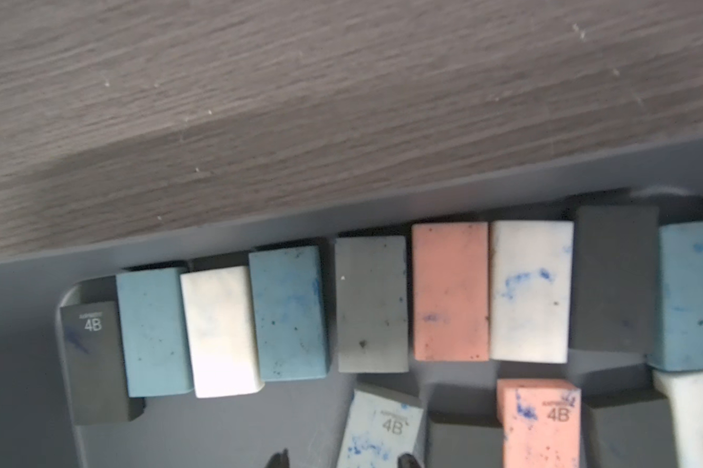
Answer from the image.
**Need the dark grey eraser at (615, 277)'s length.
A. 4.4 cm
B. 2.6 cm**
A

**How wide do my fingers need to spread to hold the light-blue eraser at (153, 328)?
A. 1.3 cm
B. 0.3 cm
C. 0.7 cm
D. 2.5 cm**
D

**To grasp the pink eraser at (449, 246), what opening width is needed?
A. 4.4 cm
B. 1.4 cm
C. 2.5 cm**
C

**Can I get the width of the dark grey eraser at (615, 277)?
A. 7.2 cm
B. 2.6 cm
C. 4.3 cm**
B

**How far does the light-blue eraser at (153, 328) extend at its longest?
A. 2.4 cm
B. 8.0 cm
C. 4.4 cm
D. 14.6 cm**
C

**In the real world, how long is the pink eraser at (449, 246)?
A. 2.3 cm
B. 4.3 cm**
B

